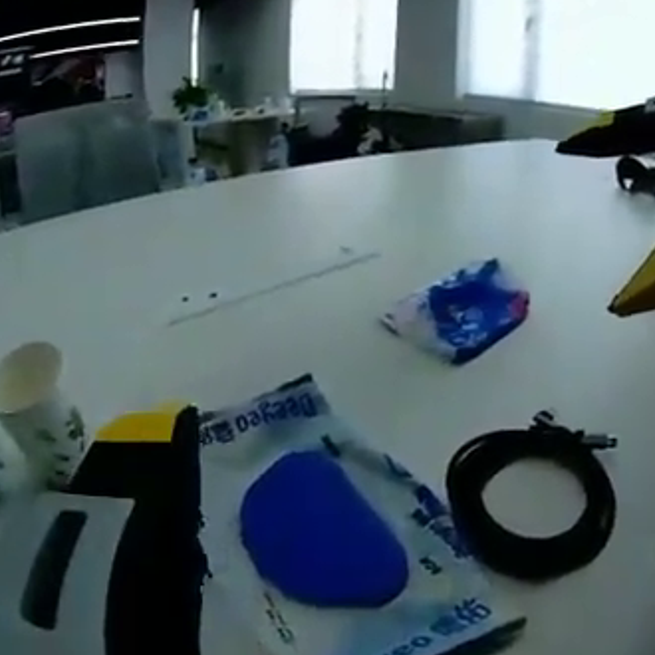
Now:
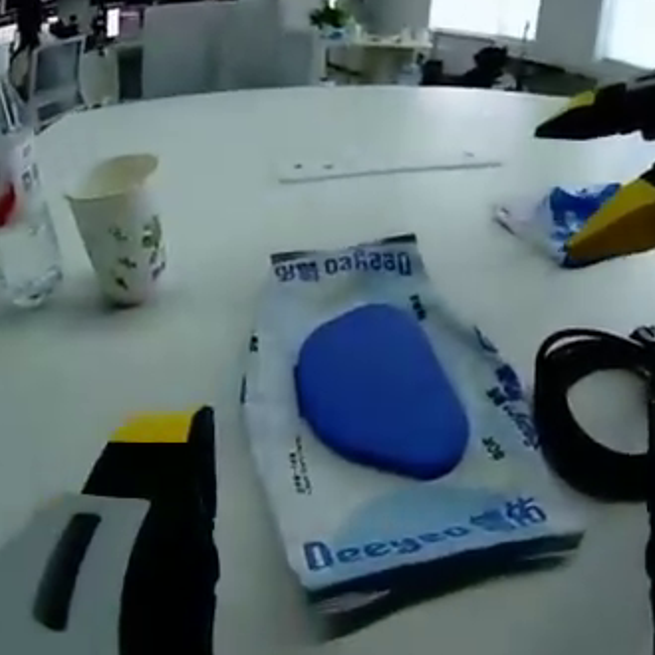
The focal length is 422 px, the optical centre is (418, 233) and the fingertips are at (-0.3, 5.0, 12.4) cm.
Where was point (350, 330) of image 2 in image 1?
[277, 483]
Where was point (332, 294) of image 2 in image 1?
[252, 451]
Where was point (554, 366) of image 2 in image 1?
[465, 473]
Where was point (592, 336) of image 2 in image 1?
[495, 436]
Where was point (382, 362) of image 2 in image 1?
[313, 508]
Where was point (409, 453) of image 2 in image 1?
[362, 587]
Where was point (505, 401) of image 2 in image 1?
[429, 520]
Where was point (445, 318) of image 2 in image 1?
[357, 452]
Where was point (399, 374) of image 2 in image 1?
[331, 516]
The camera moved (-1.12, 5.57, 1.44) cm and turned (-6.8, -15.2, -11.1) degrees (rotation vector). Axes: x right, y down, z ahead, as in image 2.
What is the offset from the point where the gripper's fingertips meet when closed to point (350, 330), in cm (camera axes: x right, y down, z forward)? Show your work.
Match in image 1: (277, 483)
Lens distortion: too large to triangulate
Estimated depth ≈ 22.1 cm
Right of the camera ≈ -3.7 cm
Down from the camera ≈ 5.2 cm
From the fingertips = (right, down, depth) - fingertips = (-3.7, 5.2, 22.1) - (-0.3, 5.0, 12.4) = (-3.4, 0.2, 9.7) cm
Between the fingers? no
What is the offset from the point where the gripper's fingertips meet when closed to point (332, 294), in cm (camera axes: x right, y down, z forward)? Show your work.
Match in image 1: (252, 451)
Lens distortion: too large to triangulate
Estimated depth ≈ 24.9 cm
Right of the camera ≈ -5.2 cm
Down from the camera ≈ 3.7 cm
From the fingertips = (right, down, depth) - fingertips = (-5.2, 3.7, 24.9) - (-0.3, 5.0, 12.4) = (-4.9, -1.3, 12.5) cm
Between the fingers? no
